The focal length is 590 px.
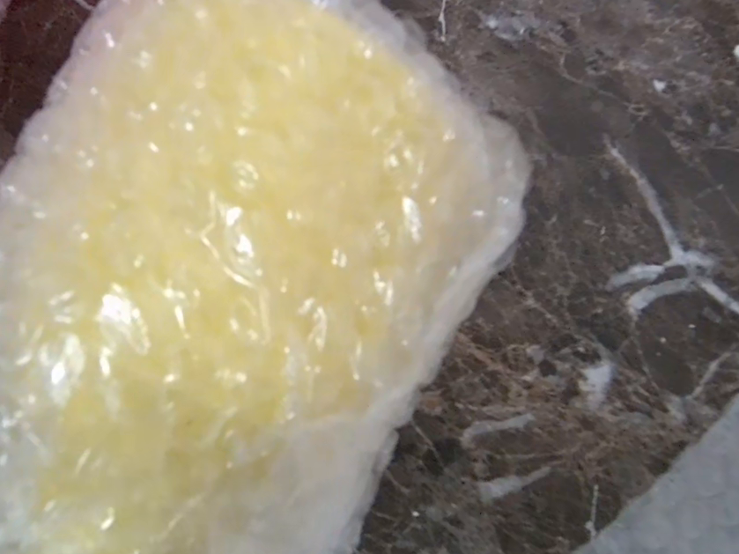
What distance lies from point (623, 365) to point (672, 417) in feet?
0.066

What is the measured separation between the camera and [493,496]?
7.59 inches

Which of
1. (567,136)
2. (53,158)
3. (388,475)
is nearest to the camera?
(53,158)

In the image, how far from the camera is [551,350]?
0.672 feet

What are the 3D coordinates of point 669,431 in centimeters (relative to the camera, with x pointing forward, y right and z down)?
(20.3, 9.1, 4.5)

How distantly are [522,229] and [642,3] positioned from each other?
0.091 m

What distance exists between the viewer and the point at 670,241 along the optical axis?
21.6 centimetres

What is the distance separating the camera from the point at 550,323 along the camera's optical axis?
20.7cm

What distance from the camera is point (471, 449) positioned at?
0.195m

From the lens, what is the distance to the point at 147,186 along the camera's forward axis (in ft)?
0.363

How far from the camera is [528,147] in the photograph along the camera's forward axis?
21.9cm

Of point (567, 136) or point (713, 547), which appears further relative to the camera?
point (567, 136)

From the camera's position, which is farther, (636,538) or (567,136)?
(567,136)

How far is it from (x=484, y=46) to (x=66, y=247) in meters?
0.171

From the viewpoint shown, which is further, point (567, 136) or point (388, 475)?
point (567, 136)

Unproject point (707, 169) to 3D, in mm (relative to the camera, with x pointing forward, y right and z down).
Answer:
(223, 111, -33)

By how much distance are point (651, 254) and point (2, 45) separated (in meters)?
0.244

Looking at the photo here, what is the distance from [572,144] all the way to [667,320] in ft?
0.205

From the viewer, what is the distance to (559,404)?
20.1 centimetres

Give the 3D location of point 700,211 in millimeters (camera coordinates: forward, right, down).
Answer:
(219, 107, -20)

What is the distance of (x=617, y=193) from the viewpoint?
0.717 feet

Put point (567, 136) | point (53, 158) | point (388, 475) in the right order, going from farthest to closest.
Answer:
point (567, 136) → point (388, 475) → point (53, 158)

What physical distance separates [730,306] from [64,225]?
0.668ft
